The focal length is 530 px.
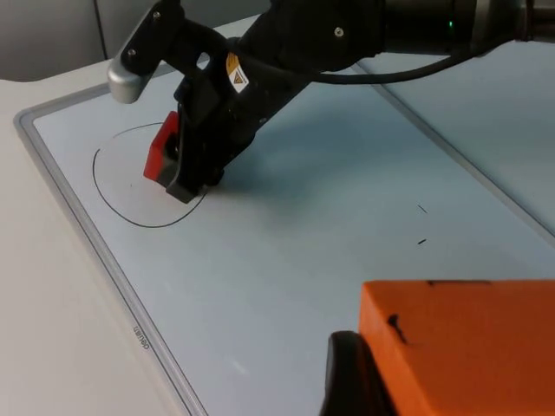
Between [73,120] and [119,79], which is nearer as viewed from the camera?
[119,79]

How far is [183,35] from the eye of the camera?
387 mm

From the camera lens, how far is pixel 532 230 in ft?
1.753

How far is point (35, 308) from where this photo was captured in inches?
17.36

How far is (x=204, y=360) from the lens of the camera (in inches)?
16.60

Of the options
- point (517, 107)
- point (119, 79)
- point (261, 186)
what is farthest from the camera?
point (517, 107)

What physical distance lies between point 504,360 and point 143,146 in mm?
504

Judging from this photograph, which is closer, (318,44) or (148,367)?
(318,44)

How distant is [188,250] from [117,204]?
8.6cm

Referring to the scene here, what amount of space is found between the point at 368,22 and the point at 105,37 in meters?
0.484

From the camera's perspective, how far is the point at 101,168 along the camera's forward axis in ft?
1.742

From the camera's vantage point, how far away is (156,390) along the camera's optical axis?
0.408m

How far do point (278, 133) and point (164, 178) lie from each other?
149 millimetres

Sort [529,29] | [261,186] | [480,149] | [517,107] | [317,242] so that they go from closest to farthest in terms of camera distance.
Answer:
[529,29] → [317,242] → [261,186] → [480,149] → [517,107]

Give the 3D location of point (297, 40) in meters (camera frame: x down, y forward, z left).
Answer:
(-0.113, 0.339, -0.011)

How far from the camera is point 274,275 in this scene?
0.473 metres

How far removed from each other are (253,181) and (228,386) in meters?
0.209

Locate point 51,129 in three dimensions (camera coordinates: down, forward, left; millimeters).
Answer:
(-92, 558, 238)

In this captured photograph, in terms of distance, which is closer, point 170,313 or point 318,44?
point 318,44

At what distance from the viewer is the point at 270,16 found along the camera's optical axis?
1.135 ft

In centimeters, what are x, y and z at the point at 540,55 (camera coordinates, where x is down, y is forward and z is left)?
(-22.3, 73.3, -35.6)

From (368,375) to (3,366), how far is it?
40.0 centimetres

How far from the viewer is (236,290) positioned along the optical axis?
461 mm
